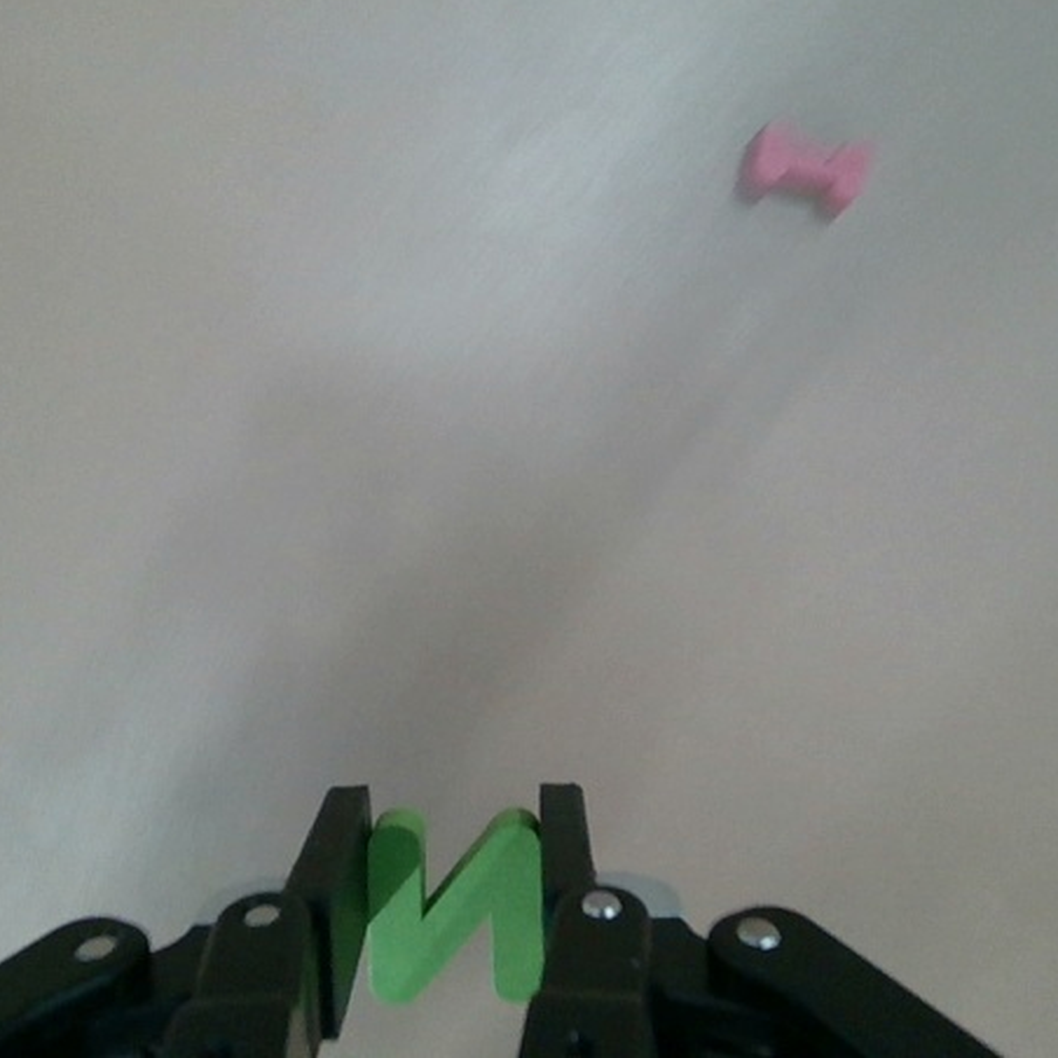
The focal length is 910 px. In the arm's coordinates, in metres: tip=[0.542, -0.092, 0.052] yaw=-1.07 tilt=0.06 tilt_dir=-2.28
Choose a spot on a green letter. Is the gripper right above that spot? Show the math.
Green letter: pixel (448, 907)
Spot straight below the gripper: (454, 829)
Gap right in the image ≈ 0.000 m
Gap up in the image ≈ -0.004 m
Image right, in the arm's axes = (cos(yaw), sin(yaw)) = (cos(-1.07), sin(-1.07)) = (0.480, -0.877)
Image up, in the arm's axes = (-sin(yaw), cos(yaw)) = (0.877, 0.480)
Move = gap right * image right + gap up * image up = 0.000 * (0.480, -0.877) + (-0.004) * (0.877, 0.480) = (-0.004, -0.002) m
Target = tip + move = (0.542, -0.092) + (-0.004, -0.002) = (0.538, -0.094) m
Length of the move = sqrt((-0.004)^2 + (-0.002)^2) = 0.004 m
Lined up (within 0.02 m)? 0.004 < 0.02, so yes
